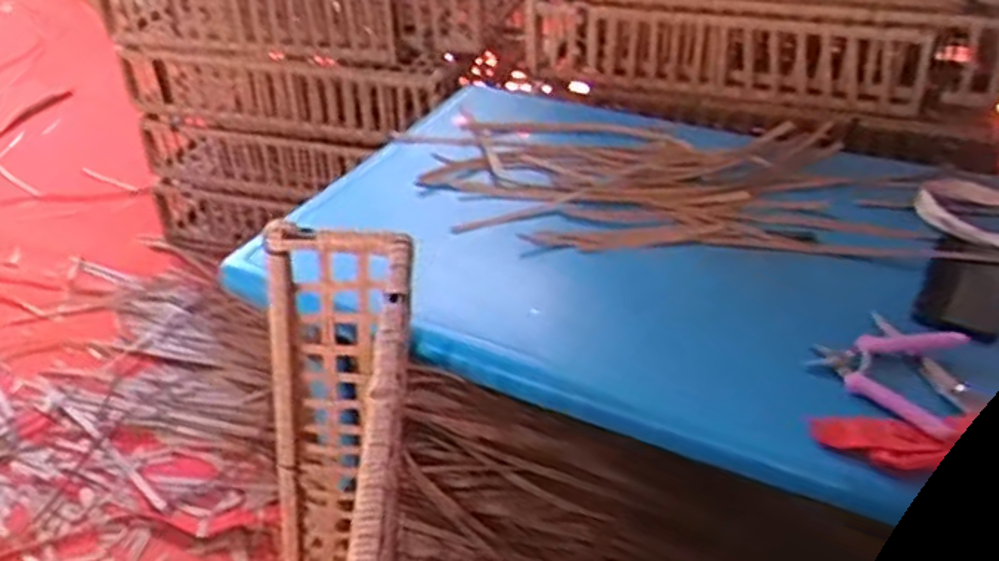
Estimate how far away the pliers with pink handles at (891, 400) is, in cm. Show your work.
Opposite edges: (806, 364), (968, 338)
True size ~ 14.9 cm
Size in the image = sqrt((968 - 806)**2 + (364 - 338)**2) = 164 px
Focal length ~ 870 px
Depth = focal length * true size / size in the image = 870 * 14.9 / 164 = 79.0 cm
